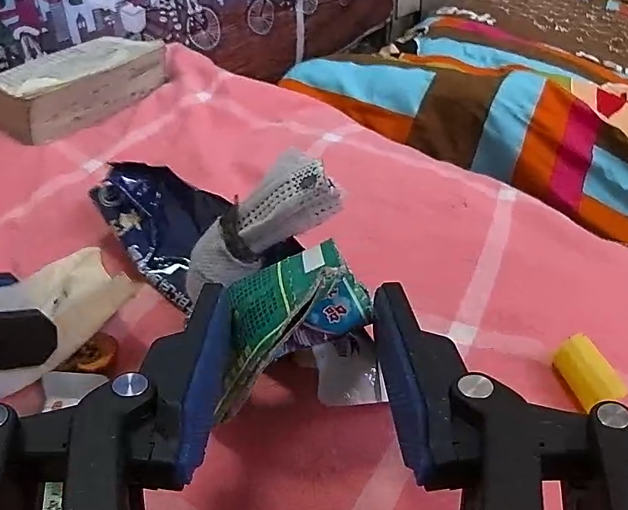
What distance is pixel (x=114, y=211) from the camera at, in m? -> 0.178
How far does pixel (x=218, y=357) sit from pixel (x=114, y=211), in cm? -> 10.3
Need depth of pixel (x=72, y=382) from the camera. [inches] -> 5.3
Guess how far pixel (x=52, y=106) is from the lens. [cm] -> 26.2
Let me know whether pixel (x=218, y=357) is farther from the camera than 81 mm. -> Yes
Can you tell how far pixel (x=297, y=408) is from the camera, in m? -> 0.140
